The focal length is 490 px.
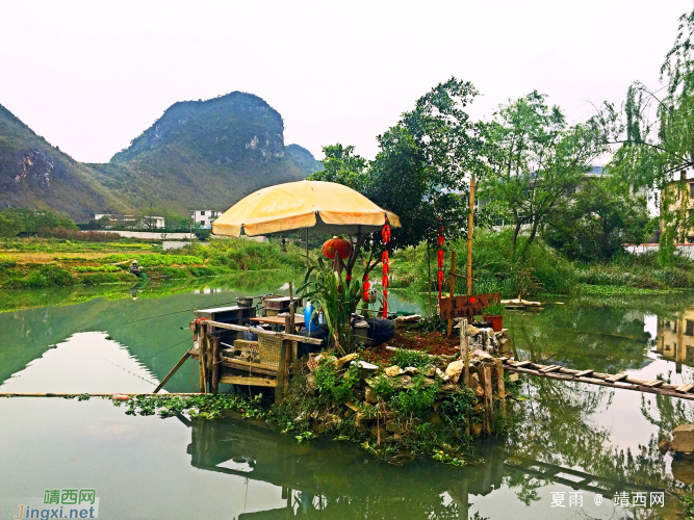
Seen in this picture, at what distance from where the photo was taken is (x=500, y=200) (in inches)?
912

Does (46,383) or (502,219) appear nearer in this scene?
(46,383)

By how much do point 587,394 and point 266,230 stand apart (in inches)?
246

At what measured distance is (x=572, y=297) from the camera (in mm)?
21713

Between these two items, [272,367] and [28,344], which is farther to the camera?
[28,344]

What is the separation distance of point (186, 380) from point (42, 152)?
224ft

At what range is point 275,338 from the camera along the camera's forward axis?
6994 mm

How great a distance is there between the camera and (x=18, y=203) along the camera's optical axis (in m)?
57.9

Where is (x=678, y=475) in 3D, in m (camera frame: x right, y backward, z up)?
(3.69, -5.51, -2.40)

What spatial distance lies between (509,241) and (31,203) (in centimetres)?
5827

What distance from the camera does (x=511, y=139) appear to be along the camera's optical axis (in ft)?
78.5

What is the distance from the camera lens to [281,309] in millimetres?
8418

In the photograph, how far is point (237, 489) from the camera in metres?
5.47

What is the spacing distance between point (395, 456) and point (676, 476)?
3102mm

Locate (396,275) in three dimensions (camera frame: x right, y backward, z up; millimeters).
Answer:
(3058, -30117, -919)

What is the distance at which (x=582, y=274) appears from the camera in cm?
2607

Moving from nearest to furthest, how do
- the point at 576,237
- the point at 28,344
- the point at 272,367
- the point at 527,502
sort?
1. the point at 527,502
2. the point at 272,367
3. the point at 28,344
4. the point at 576,237

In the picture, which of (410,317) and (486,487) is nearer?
(486,487)

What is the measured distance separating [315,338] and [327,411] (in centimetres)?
96

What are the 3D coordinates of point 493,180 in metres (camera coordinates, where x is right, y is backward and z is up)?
(6.94, -23.31, 3.77)

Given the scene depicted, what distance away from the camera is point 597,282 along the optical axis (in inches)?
1011

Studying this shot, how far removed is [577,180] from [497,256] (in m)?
6.45

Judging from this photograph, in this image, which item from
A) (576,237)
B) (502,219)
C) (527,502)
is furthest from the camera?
(576,237)
